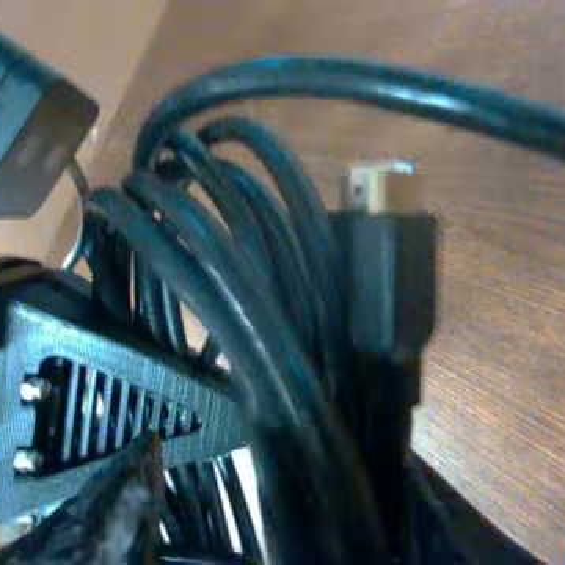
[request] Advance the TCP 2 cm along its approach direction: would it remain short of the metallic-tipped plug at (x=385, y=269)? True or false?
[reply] False
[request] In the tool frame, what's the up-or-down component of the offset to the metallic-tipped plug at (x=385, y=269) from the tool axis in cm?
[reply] The metallic-tipped plug at (x=385, y=269) is 3.7 cm up.
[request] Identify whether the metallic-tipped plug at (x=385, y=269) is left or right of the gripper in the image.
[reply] Right, as far as I can tell.
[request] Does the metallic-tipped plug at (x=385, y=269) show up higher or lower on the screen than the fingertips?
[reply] The metallic-tipped plug at (x=385, y=269) is higher in the photo.
